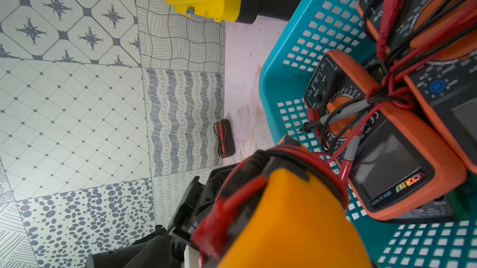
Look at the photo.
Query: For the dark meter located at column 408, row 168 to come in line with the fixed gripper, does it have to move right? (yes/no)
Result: no
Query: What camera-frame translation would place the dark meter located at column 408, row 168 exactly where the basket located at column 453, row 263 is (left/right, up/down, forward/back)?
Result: 0.028m right, then 0.064m down, then 0.006m back
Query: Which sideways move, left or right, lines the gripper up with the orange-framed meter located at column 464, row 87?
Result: right
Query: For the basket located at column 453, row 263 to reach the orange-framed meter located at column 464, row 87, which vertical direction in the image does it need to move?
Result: up
